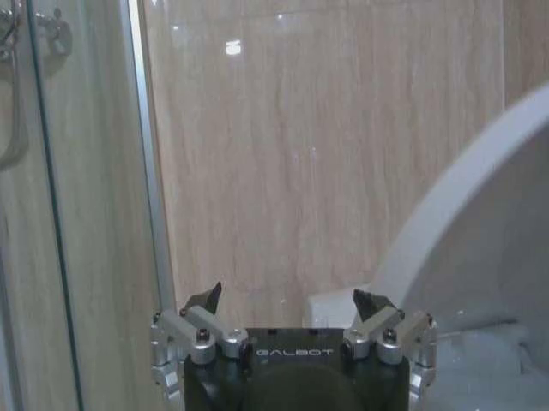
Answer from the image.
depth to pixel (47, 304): 76.7 centimeters.
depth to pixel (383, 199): 83.9 centimeters.
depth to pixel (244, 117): 79.8 centimeters.
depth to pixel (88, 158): 66.7 centimeters.
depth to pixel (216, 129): 79.6 centimeters.
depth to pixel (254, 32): 79.3 centimeters.
